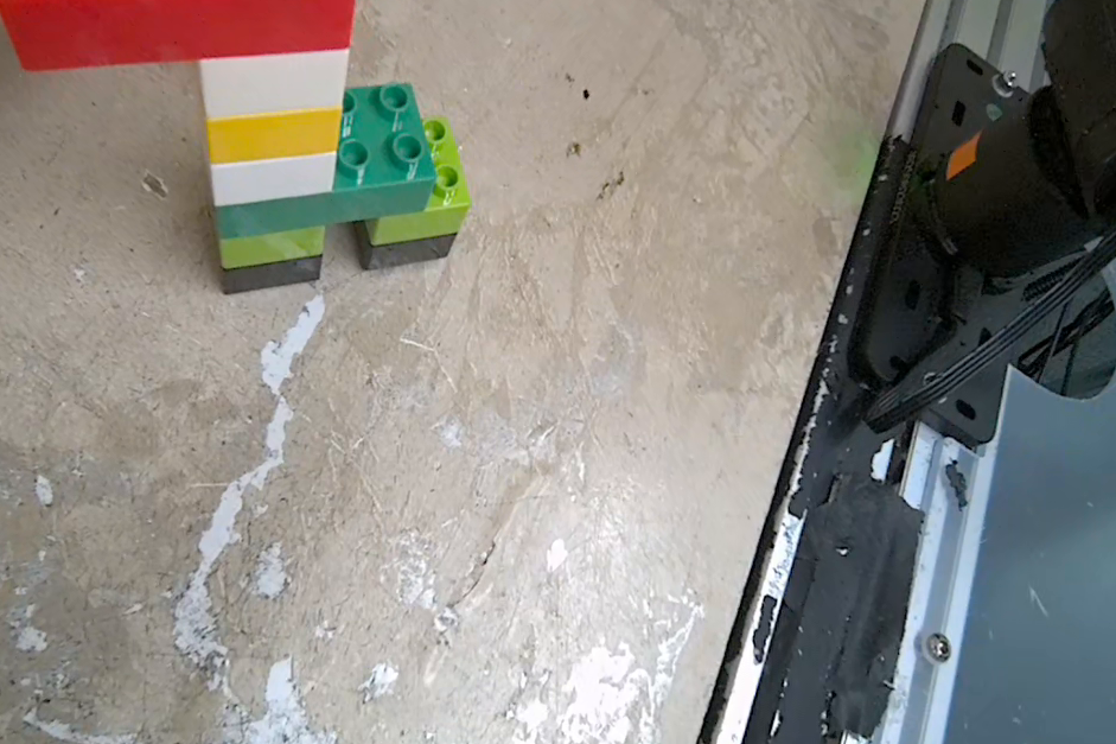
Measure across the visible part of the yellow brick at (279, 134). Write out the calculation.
Physical size ≈ 3.0 cm
Edges: (208, 141), (339, 129)
Size in the image = √((339 − 208)² + (141 − 129)²) = 132 px
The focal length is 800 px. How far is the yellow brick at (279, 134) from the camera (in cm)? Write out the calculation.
Distance = focal length × physical size ÷ size in the image = 800 × 3.0 ÷ 132 = 18.2 cm
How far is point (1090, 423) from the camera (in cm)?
38.0
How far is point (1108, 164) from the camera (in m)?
0.279
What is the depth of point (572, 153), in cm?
33.1
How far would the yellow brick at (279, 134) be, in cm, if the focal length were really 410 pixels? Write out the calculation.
Distance = focal length × physical size ÷ size in the image = 410 × 3.0 ÷ 132 = 9.3 cm
